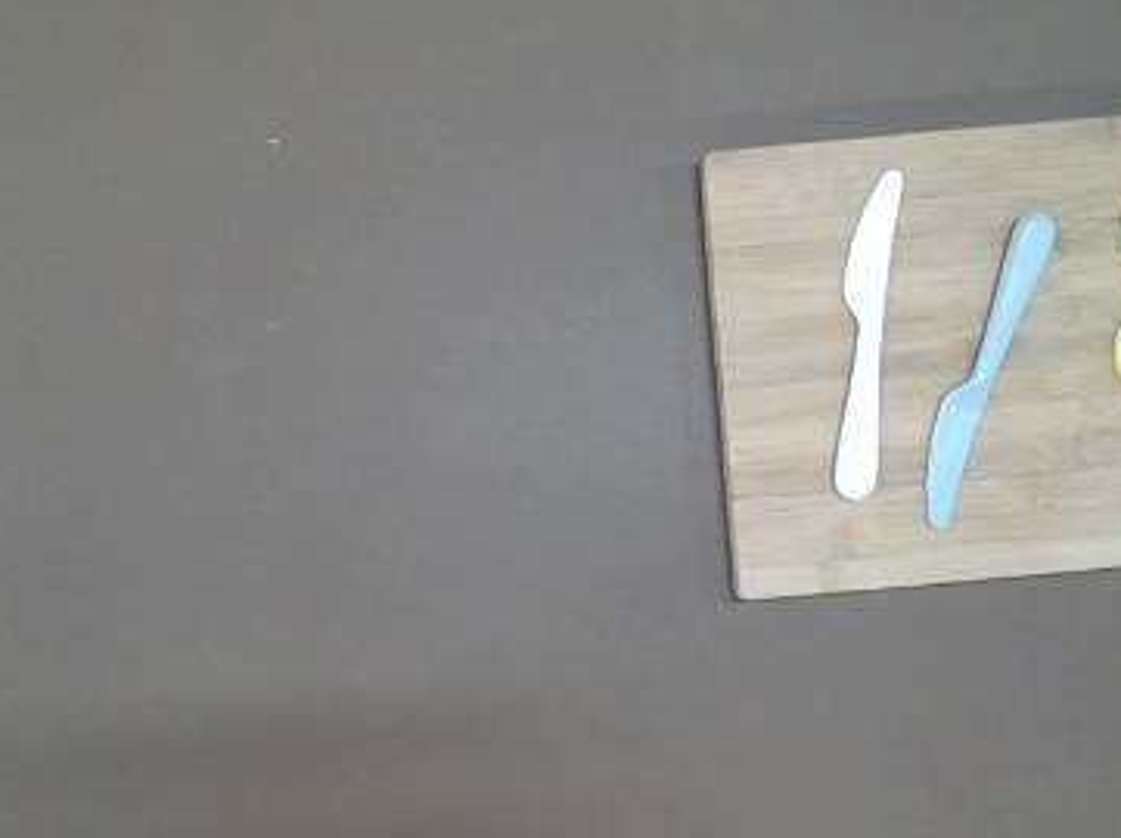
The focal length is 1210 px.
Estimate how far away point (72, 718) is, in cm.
66.7
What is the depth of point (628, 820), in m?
0.672
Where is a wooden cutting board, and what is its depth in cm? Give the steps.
Location: (1085, 479)
Edge pixels: (1008, 129), (1047, 571)
Size in pixels = √((1047 − 1008)² + (571 − 129)²) = 444 px
Actual size ≈ 23.9 cm
Distance from the camera = focal length × actual size / size in pixels = 1210 × 23.9 / 444 = 65.1 cm
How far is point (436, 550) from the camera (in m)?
0.663
